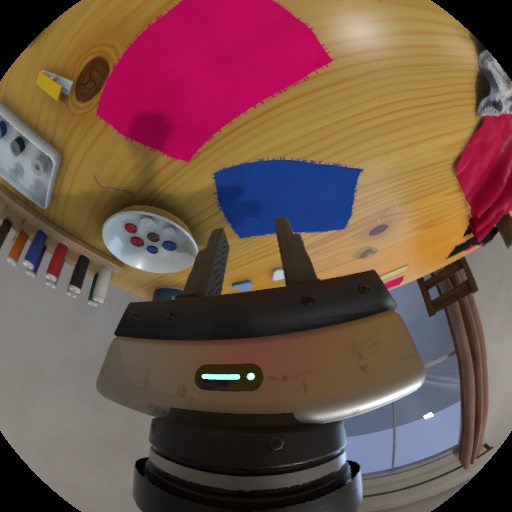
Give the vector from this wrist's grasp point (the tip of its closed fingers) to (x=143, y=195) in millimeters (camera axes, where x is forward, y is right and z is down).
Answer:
(1, -105, -40)

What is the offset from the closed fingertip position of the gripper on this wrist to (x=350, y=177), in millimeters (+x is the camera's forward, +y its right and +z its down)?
(1, 95, -57)

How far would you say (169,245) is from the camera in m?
0.21

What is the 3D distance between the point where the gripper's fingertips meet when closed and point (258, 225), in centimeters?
5.7

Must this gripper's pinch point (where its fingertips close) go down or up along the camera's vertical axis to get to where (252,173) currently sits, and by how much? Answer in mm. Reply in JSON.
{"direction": "up", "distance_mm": 51}

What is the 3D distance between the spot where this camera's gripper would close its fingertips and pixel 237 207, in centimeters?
4.3

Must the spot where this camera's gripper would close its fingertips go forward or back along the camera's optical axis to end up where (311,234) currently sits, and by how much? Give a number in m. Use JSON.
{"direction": "forward", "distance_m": 0.077}

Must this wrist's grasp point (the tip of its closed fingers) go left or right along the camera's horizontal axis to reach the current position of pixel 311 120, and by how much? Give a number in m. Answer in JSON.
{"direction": "right", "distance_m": 0.045}

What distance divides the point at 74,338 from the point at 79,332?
39 mm

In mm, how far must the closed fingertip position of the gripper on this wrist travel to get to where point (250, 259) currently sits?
119

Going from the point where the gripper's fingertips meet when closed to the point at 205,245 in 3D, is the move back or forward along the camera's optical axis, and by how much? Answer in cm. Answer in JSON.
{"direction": "forward", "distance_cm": 8.0}

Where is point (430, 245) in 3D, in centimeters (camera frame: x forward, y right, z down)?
(27.9, 37.8, -2.3)

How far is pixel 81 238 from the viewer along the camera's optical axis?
186mm

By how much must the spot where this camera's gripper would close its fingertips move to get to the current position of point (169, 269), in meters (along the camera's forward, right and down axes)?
(0.085, -0.114, 0.037)

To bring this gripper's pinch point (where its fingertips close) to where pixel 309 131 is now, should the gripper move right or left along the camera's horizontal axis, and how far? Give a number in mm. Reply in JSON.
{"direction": "right", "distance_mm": 45}

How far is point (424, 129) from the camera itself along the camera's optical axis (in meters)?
0.10

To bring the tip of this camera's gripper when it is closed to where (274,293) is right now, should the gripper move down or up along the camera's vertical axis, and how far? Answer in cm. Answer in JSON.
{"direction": "down", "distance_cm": 3.2}

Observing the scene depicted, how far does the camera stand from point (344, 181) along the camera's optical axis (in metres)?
0.16

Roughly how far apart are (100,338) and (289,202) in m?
0.93

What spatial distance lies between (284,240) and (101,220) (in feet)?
0.70
